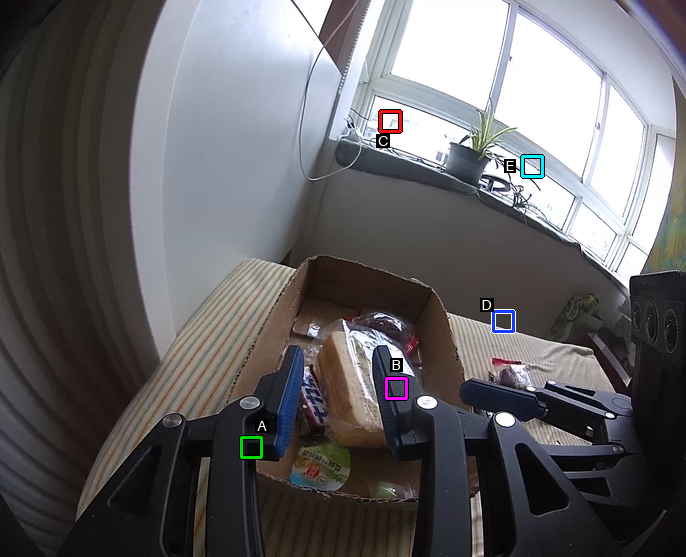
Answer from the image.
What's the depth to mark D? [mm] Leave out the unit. 884
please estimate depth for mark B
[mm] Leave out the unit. 88
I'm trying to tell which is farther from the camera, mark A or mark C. mark C
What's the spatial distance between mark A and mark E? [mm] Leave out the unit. 1866
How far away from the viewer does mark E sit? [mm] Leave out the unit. 1203
